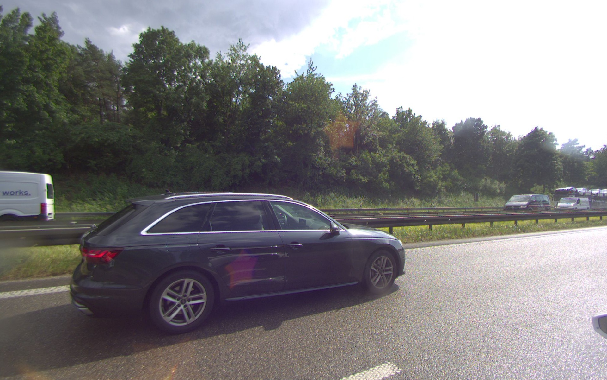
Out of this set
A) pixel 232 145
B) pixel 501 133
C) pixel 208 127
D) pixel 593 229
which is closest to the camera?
pixel 593 229

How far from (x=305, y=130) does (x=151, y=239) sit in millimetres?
37476

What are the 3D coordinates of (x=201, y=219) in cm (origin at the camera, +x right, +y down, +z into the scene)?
(-161, 40, 481)

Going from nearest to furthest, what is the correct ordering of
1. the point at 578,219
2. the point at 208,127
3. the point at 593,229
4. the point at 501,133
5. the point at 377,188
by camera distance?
the point at 593,229, the point at 578,219, the point at 208,127, the point at 377,188, the point at 501,133

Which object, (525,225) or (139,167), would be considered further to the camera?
(139,167)

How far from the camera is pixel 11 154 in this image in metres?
25.6

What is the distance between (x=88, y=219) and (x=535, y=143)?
258ft

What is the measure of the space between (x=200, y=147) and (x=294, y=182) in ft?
38.8

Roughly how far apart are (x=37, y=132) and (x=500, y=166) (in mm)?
78468

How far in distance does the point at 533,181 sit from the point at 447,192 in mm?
26126

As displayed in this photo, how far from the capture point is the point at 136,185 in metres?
30.1

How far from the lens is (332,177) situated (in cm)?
4298

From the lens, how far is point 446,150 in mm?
64487

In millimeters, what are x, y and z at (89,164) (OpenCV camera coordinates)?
(-21220, -2592, 30527)

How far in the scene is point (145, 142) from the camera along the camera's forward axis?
108 feet

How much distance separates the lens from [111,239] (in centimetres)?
289

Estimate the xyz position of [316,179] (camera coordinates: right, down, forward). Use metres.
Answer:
(1.35, -1.65, 40.31)

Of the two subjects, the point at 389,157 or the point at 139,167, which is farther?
the point at 389,157

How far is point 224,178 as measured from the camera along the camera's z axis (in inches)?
1299

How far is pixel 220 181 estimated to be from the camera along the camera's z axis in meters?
32.8

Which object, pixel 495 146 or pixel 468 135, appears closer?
pixel 468 135

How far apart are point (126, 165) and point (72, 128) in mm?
5247

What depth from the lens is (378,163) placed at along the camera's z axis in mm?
46166
